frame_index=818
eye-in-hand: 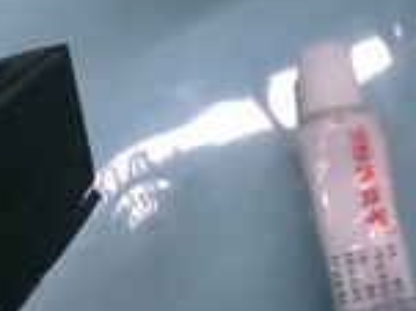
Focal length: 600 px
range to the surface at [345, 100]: 5.0 in
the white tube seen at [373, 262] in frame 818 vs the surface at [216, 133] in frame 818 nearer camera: The white tube seen at [373, 262] in frame 818
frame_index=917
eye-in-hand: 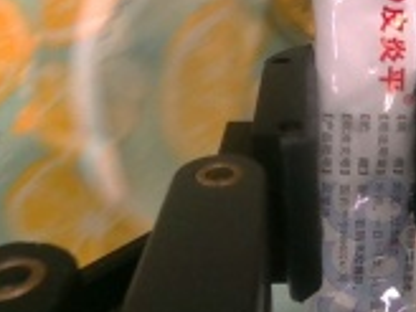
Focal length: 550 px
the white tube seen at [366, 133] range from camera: 3.4 in
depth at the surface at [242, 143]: 3.7 in
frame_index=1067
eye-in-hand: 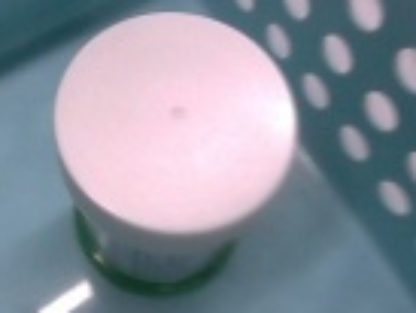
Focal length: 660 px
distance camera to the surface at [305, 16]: 5.7 in
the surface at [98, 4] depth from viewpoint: 7.1 in
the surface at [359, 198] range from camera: 6.2 in
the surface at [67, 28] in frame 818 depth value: 6.3 in
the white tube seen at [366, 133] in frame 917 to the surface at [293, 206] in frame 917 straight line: 0.7 in
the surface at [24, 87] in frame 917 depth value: 8.4 in
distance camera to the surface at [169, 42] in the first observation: 6.2 in
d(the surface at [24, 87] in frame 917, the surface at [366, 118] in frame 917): 6.2 in
